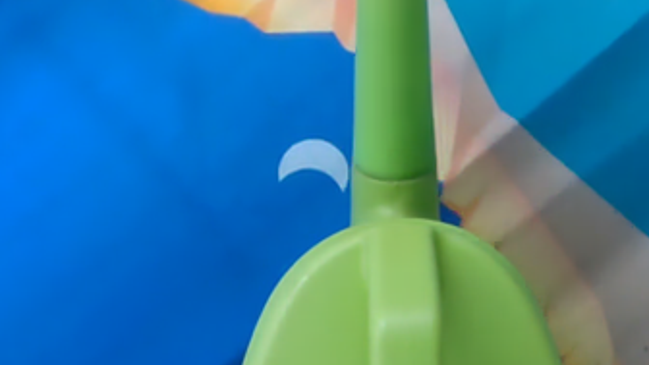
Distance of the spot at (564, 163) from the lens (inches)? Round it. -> 17 inches
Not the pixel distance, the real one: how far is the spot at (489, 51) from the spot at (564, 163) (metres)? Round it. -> 0.07 metres
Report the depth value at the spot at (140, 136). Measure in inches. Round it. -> 18 inches
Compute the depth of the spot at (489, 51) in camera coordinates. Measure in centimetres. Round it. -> 45 centimetres
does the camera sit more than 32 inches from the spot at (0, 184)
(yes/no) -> no
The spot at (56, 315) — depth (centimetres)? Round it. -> 46 centimetres
